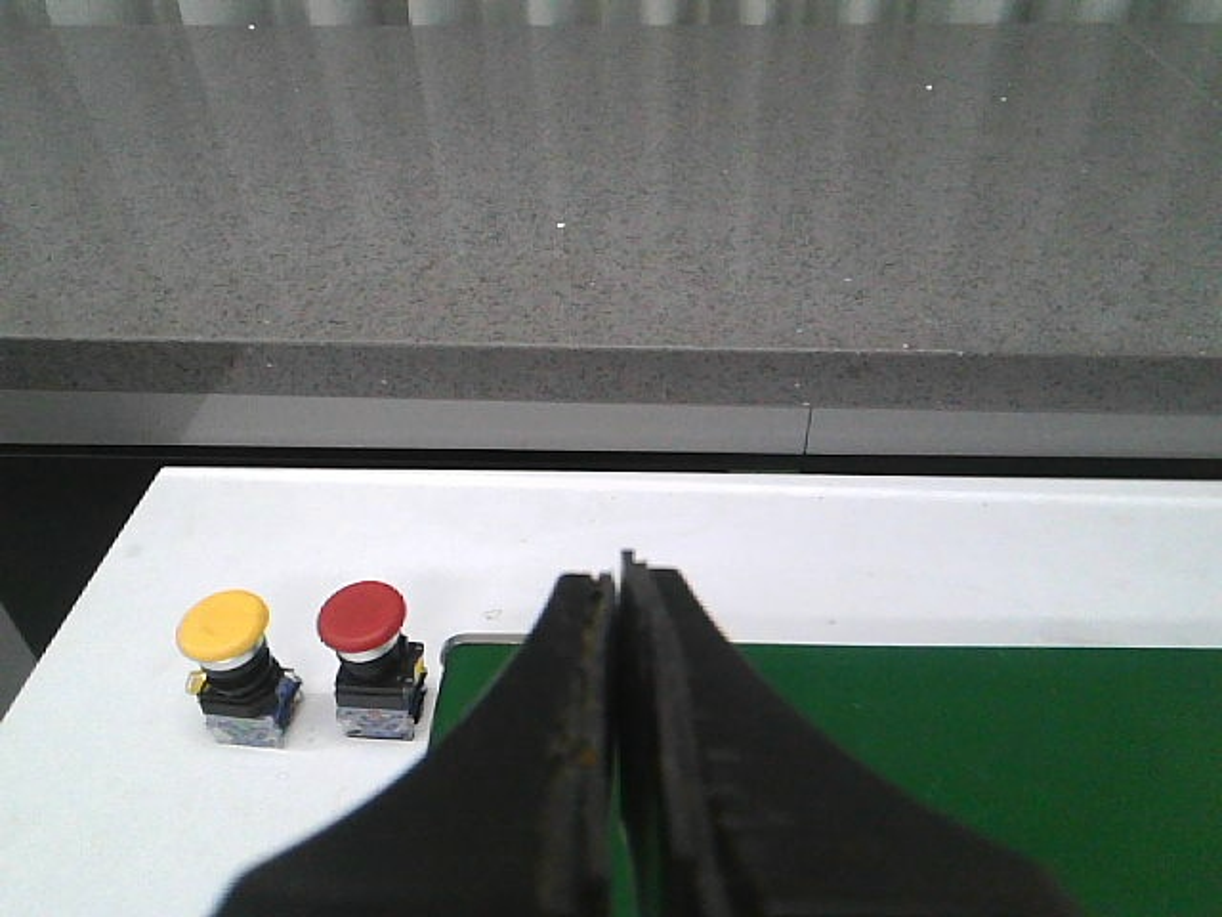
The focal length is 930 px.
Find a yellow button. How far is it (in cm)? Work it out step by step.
Pixel: (226, 652)
Opposite edges: (178, 626), (266, 626)
Span in the image = 266 − 178 = 88 px
Actual span ≈ 3.7 cm
Depth = focal length × actual span ÷ span in the image = 930 × 3.7 ÷ 88 = 39.1 cm
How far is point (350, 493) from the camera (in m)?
0.587
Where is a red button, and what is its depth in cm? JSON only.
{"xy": [367, 640], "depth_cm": 40.8}
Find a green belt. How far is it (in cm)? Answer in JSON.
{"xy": [955, 755], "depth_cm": 35.9}
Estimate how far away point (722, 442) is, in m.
0.589
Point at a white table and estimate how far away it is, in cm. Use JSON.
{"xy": [860, 554], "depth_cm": 53.7}
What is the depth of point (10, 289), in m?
0.600
